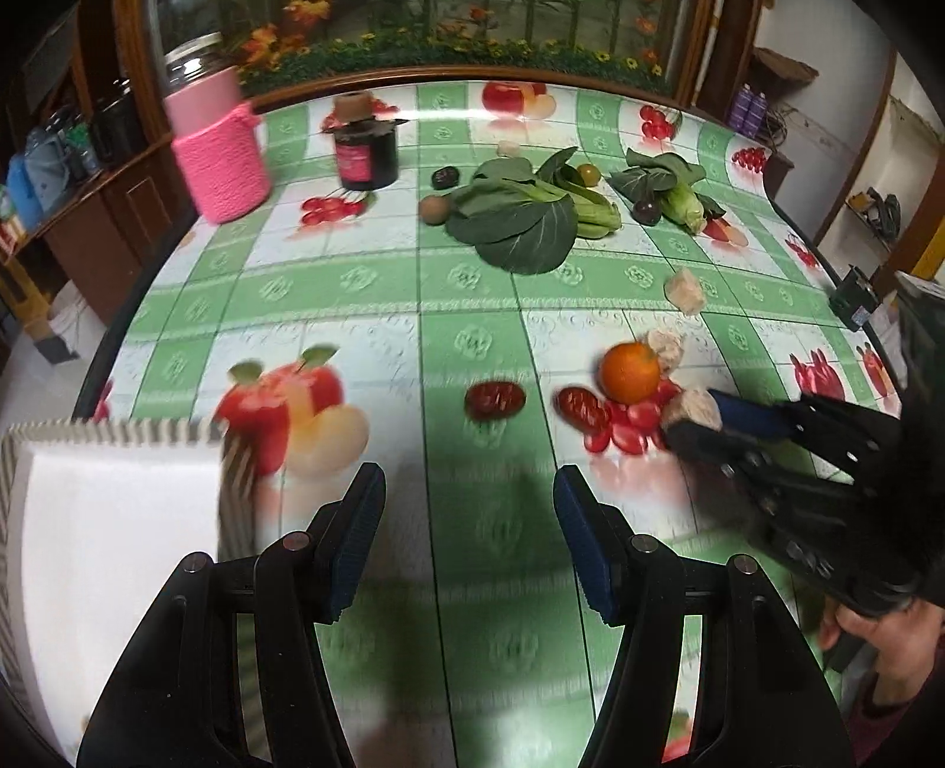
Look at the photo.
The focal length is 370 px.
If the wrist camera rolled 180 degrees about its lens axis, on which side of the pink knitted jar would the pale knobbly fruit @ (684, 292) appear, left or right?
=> left
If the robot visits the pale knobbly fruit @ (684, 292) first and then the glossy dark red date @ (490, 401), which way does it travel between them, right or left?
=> left
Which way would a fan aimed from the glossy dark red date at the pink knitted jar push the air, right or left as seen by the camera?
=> left
